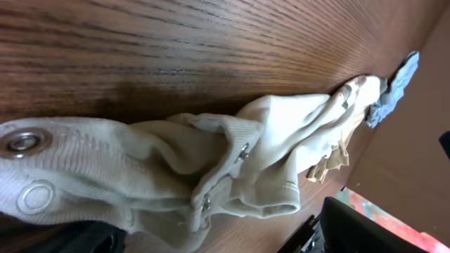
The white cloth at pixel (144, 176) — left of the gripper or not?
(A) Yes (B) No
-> A
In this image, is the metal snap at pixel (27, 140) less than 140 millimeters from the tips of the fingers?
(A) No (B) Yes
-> B
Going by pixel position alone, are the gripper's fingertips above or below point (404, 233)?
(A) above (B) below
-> A
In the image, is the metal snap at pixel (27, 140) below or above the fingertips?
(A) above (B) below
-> A
